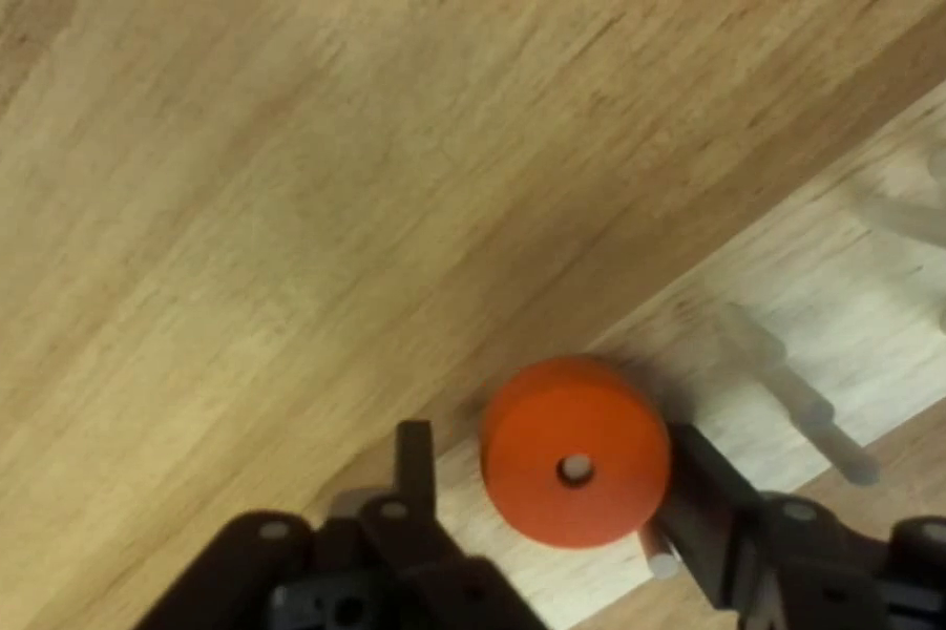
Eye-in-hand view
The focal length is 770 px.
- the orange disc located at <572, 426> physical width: 36 millimetres
